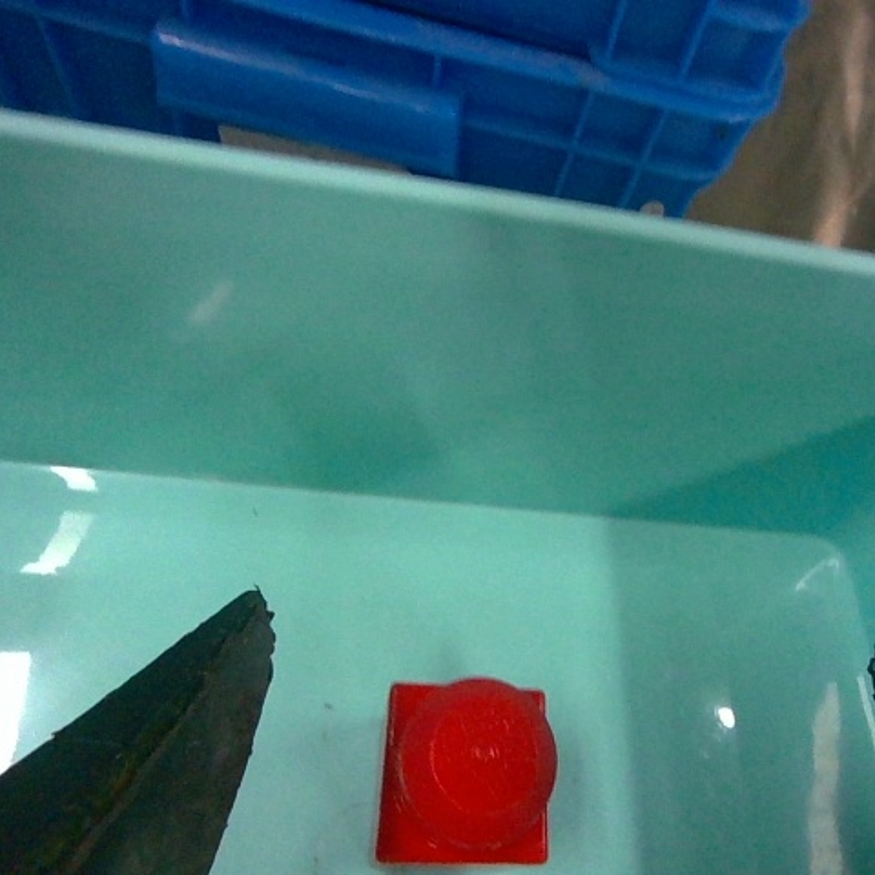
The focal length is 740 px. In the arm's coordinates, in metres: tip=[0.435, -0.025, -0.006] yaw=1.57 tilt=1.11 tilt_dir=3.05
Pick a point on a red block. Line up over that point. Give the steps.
Red block: pixel (467, 797)
Going straight down, the gripper lands at: (525, 681)
Gap right in the picture ≈ -0.009 m
Gap up in the picture ≈ -0.019 m
Picture right, in the arm's axes = (cos(yaw), sin(yaw)) = (cos(1.57), sin(1.57)) = (0.001, 1.000)
Picture up, in the arm's axes = (-sin(yaw), cos(yaw)) = (-1.000, 0.001)
Move = gap right × picture right + gap up × picture up = -0.009 × (0.001, 1.000) + (-0.019) × (-1.000, 0.001) = (0.019, -0.009) m
Goal = tip + move = (0.435, -0.025) + (0.019, -0.009) = (0.454, -0.034) m
Distance to move = √(0.019² + (-0.009)²) = 0.021 m
Already lined up (within 0.02 m)? 0.021 ≥ 0.02, so no
